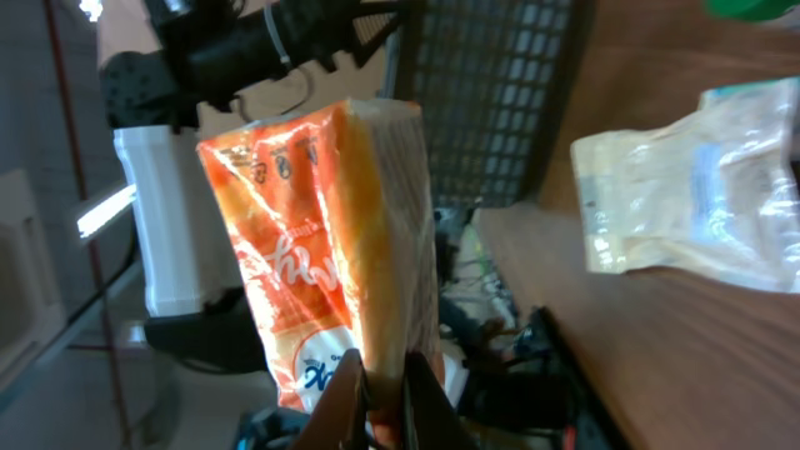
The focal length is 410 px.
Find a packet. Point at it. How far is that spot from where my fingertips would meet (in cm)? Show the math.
Where the fingertips would meet: at (395, 372), depth ~ 9.5 cm
Packet: at (329, 241), depth ~ 8.9 cm
Forward = object depth - fingertip depth = 8.9 - 9.5 = -0.6 cm
Right of the fingertips ~ -1.4 cm
Down from the fingertips ~ -3.1 cm
Total distance = sqrt(forward**2 + right**2 + down**2) = sqrt((-0.6)**2 + (-1.4)**2 + (-3.1)**2) = 3.5 cm
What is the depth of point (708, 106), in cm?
32.3
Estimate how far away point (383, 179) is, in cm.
8.1
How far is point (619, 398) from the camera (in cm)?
40.8
